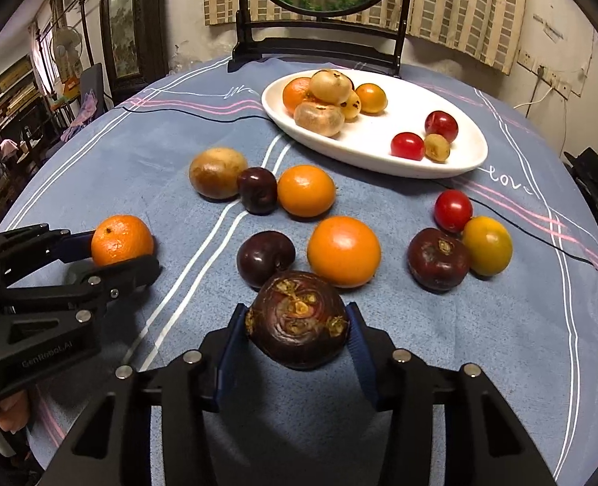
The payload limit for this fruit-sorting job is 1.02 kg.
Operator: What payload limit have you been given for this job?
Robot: 1.02 kg
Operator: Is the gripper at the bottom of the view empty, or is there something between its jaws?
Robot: There is a dark, round fruit between its jaws.
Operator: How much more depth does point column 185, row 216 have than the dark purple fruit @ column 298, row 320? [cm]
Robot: Around 6.9 centimeters deeper.
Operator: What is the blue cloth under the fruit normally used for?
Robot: It is normally used to cover and protect a table.
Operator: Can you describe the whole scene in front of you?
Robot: A round-edged surface covered with a blue cloth holds scattered fruit in orange, red, yellow-brown and dark purple. Toward the back, a white oval plate holds more fruit, with a black stand behind it. Black gripper jaws reach in from the bottom and left, in a cluttered room.
